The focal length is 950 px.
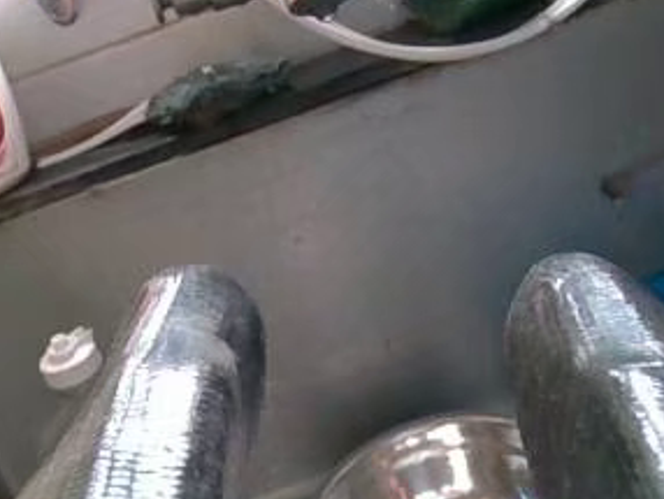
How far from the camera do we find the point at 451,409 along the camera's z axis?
0.54 meters

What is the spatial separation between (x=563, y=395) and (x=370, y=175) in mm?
409

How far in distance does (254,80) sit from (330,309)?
0.13 metres

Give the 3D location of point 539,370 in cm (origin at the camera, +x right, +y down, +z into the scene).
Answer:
(2.0, 1.1, 8.9)

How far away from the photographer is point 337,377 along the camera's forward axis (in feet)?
1.72

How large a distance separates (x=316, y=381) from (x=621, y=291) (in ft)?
1.45

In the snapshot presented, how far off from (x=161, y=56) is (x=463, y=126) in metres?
0.17

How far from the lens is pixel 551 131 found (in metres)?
0.49

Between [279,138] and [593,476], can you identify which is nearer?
[593,476]

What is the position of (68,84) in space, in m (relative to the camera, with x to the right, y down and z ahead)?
(-0.146, -0.091, 0.515)

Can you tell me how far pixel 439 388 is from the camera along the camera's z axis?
0.54 meters

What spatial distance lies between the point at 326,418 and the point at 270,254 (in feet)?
0.35

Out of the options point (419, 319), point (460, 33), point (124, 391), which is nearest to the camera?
point (124, 391)

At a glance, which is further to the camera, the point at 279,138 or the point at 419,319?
the point at 419,319

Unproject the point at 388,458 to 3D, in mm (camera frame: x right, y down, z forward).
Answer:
(29, 106, 472)

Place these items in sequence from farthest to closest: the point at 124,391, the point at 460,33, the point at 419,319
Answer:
the point at 419,319 → the point at 460,33 → the point at 124,391

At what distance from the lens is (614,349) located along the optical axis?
77mm

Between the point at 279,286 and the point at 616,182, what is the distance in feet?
0.63

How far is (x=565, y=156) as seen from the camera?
500 mm

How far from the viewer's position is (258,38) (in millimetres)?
497

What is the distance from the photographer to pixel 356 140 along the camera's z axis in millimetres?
479

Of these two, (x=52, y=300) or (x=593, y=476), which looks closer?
(x=593, y=476)

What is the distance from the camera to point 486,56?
0.47 m
